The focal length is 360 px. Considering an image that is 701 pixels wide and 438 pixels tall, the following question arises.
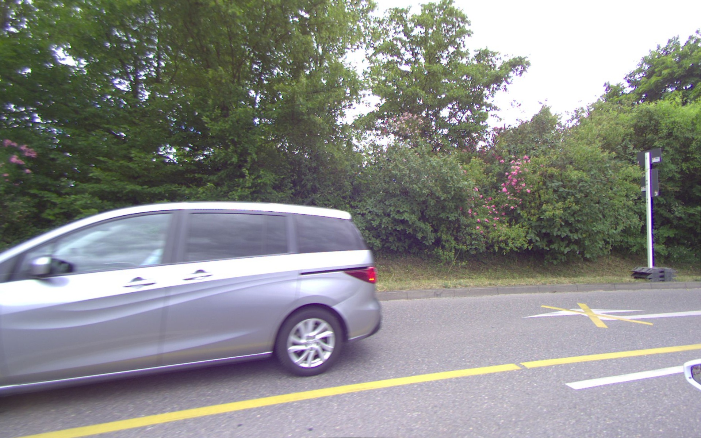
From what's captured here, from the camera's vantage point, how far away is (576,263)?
10350 mm

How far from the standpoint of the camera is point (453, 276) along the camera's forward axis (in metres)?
8.76

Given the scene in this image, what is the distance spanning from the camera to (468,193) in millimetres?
8441

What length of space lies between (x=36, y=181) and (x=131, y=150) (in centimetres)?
204

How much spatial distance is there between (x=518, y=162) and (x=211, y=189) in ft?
24.8

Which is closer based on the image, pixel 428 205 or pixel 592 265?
pixel 428 205

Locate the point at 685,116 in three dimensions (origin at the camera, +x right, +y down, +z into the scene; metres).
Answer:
(9.04, -2.74, 9.77)

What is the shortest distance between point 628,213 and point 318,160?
838 centimetres

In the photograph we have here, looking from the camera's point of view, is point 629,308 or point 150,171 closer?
point 629,308

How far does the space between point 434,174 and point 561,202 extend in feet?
10.6

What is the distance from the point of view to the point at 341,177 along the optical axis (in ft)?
32.8

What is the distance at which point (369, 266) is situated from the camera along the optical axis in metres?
3.60

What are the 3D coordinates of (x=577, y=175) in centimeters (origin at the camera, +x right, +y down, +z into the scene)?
(510, -101, 818)

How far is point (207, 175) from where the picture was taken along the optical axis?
8474 millimetres

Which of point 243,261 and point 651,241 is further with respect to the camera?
point 651,241

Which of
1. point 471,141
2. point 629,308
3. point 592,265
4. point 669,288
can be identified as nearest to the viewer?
point 629,308

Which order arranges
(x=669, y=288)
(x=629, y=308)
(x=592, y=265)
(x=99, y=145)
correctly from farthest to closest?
(x=592, y=265) > (x=669, y=288) > (x=99, y=145) > (x=629, y=308)

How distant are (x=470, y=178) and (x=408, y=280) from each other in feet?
23.0

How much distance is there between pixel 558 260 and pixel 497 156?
3.40 metres

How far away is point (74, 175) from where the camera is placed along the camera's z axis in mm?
7504

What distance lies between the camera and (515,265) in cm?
986

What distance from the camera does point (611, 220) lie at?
9538 mm

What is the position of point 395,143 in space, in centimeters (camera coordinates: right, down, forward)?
(110, -196, 938)
